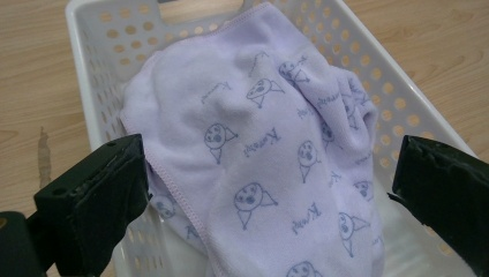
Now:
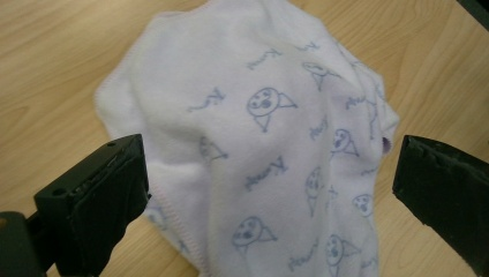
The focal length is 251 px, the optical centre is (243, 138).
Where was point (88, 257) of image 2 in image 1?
on the gripper
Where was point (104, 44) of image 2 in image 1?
[383, 28]
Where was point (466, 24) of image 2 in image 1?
out of view
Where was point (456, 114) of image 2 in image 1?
out of view
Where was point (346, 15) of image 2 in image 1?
out of view
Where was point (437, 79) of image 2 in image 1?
out of view
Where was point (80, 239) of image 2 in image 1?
on the gripper
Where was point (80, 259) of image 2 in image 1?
on the gripper
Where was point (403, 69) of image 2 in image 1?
out of view
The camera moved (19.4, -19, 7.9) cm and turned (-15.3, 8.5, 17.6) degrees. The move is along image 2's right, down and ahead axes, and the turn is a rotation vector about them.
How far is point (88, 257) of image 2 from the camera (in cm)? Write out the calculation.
In image 1: it moves with the camera, so can't triangulate
Depth by eye: about 6.0 cm
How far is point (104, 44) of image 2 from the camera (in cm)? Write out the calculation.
In image 1: (383, 28)
Lens distortion: small
With the camera's turn undone = (383, 28) rotated by (15.3, -8.5, -17.6) degrees = (305, -92)
Disparity in x = 305 - 104 = 201 px
Pixels from centre = 305 - 243 = 62 px
Depth = (focal length * move right - pixels from centre * move ahead) / disparity = (251 * 19.4 - 62 * 7.9) / 201 = (4869.4 - 489.8) / 201 = 4379.6 / 201 = 21.8 cm
